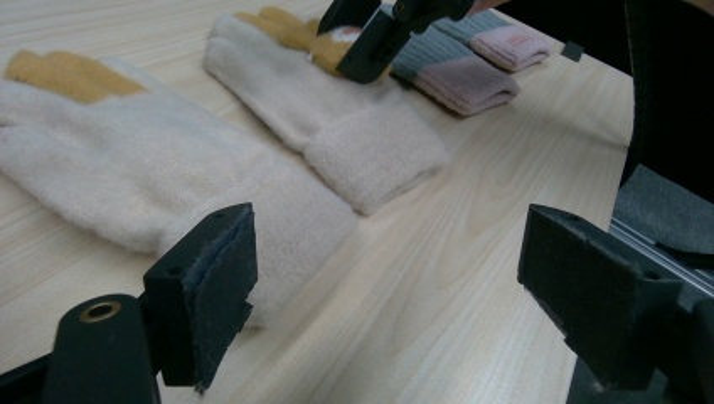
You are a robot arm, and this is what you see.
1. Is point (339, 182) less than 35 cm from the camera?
Yes
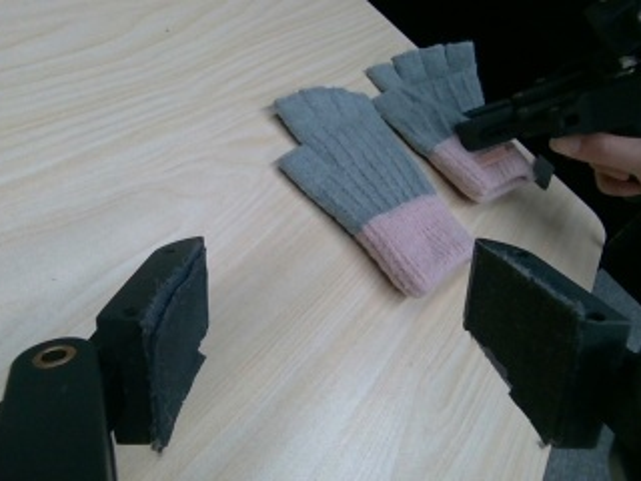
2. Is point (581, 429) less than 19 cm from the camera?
Yes
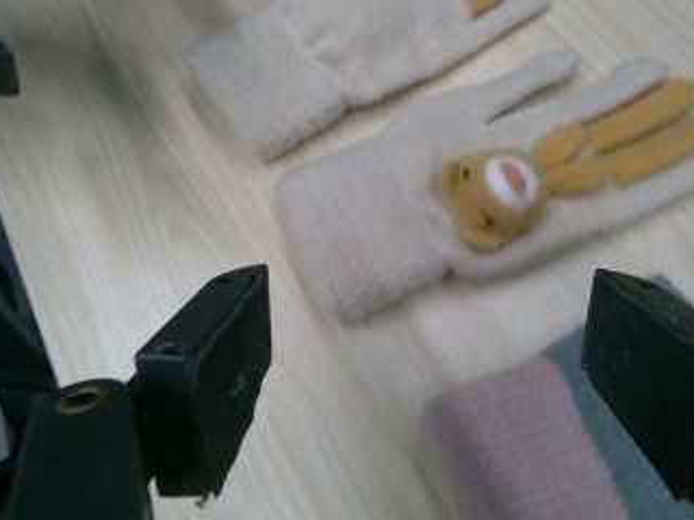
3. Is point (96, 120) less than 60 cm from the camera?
Yes
